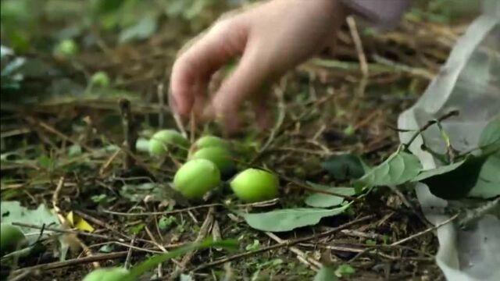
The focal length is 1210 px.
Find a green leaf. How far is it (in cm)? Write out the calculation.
Location: (289, 218)
Endpoints: (247, 222), (349, 205)
Size in pixels = √((349 - 247)² + (222 - 205)²) = 103 px
Physical size ≈ 7.6 cm
Distance from the camera = focal length · physical size / size in pixels = 1210 · 7.6 / 103 = 89.3 cm
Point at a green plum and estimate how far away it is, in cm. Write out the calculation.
Location: (255, 185)
Endpoints: (230, 184), (278, 185)
Size in pixels = √((278 - 230)² + (185 - 184)²) = 48 px
Physical size ≈ 3.7 cm
Distance from the camera = focal length · physical size / size in pixels = 1210 · 3.7 / 48 = 93.3 cm
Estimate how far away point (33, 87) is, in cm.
130.0
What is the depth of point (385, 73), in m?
1.333
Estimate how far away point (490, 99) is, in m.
1.042
